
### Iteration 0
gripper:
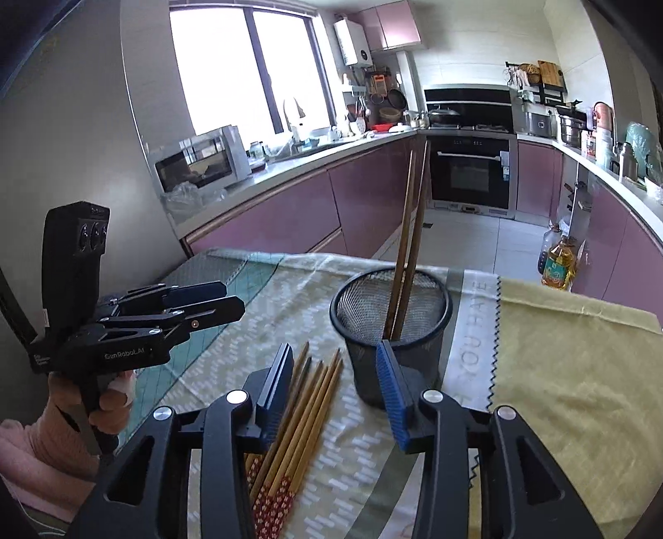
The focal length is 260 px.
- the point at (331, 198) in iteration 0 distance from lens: 1162 mm
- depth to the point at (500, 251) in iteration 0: 1527 mm

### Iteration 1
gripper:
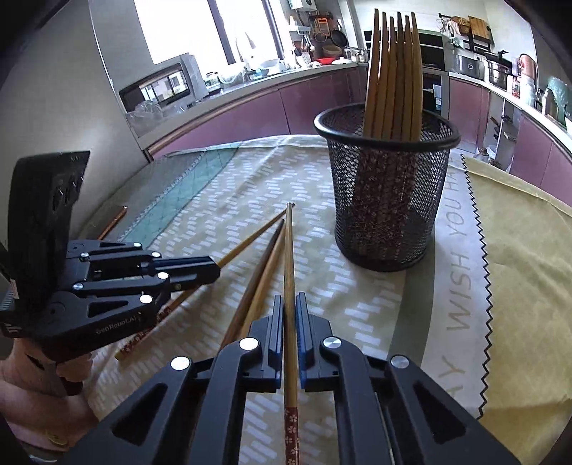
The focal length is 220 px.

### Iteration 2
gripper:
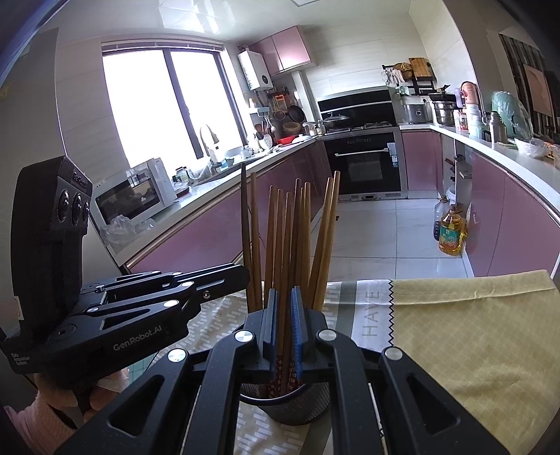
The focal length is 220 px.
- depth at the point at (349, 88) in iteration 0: 1777 mm
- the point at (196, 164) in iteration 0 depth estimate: 752 mm

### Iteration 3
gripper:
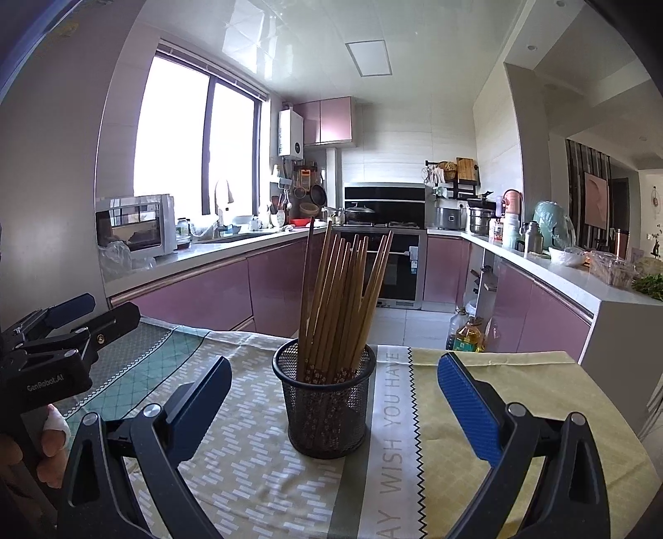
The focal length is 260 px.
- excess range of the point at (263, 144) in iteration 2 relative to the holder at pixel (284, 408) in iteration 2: 2000 mm

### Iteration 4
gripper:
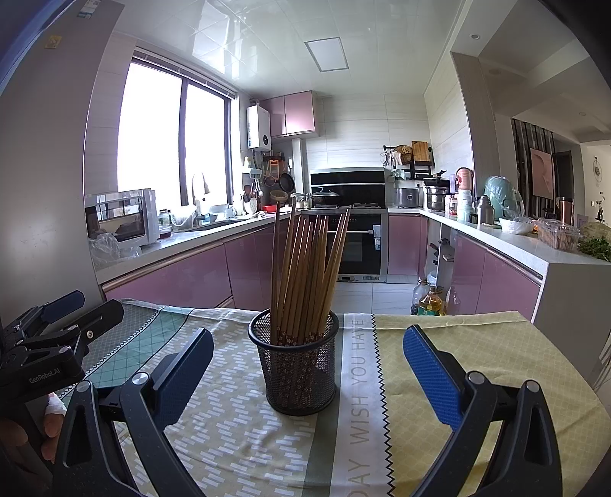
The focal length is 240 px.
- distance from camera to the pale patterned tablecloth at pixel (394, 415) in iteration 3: 258 mm
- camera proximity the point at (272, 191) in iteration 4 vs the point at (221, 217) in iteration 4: The point at (221, 217) in iteration 4
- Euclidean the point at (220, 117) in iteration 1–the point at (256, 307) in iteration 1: 806 mm
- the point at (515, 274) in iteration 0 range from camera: 1312 mm
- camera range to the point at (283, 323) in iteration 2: 170 mm
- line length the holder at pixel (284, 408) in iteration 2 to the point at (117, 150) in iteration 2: 1467 mm
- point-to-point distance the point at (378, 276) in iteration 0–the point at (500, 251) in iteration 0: 1769 mm
